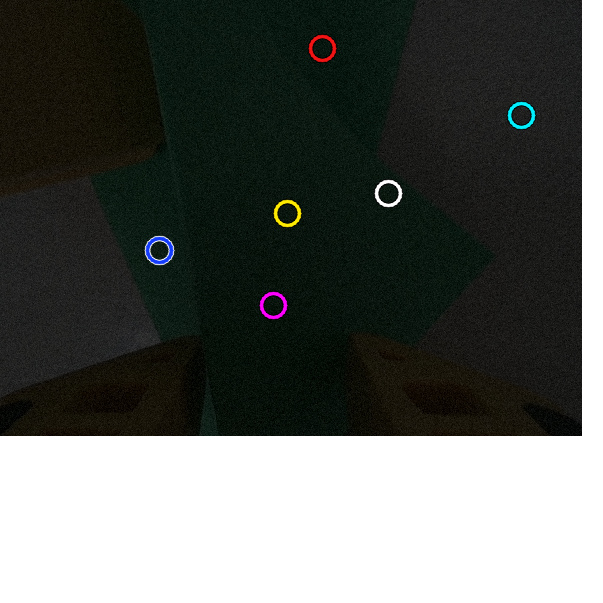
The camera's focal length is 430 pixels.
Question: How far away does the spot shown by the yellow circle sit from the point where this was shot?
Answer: The spot shown by the yellow circle has a depth from the camera of 0.079 m.

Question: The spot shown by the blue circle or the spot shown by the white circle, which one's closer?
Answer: Measured from the camera, the closer of the spot shown by the white circle and the spot shown by the blue circle is the spot shown by the white circle.

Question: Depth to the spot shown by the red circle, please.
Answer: The z-distance from the camera to the spot shown by the red circle is 0.105 m.

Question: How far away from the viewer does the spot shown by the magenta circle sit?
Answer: The spot shown by the magenta circle lies at roughly 0.084 m from the camera.

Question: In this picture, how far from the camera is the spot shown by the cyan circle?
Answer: The camera is separated from the spot shown by the cyan circle by 0.094 m.

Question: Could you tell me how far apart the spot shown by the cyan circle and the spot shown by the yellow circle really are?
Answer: The real-world distance between the spot shown by the cyan circle and the spot shown by the yellow circle is approximately 0.057 m.

